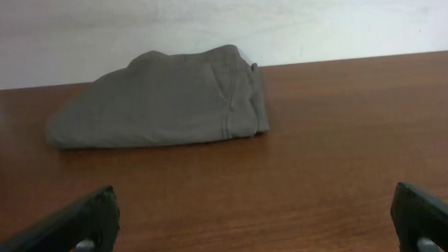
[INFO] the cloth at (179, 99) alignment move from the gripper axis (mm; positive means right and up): -125, -130
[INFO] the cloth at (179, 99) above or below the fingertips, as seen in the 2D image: above
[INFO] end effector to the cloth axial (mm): 342
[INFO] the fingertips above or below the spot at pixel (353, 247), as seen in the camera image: above
